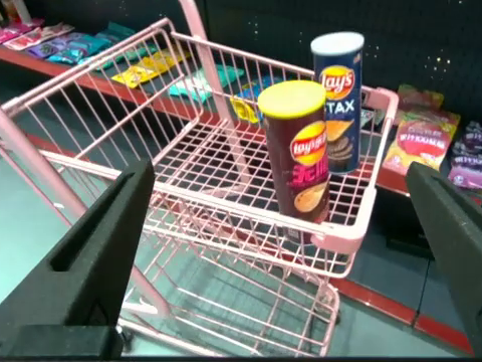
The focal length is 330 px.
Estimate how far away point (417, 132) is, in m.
0.732
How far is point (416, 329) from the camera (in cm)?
91.0
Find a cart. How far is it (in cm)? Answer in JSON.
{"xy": [327, 241], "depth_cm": 32.5}
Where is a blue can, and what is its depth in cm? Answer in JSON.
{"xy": [341, 97], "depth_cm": 45.4}
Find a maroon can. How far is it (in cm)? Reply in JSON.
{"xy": [304, 152], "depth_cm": 34.2}
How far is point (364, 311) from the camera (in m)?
0.989
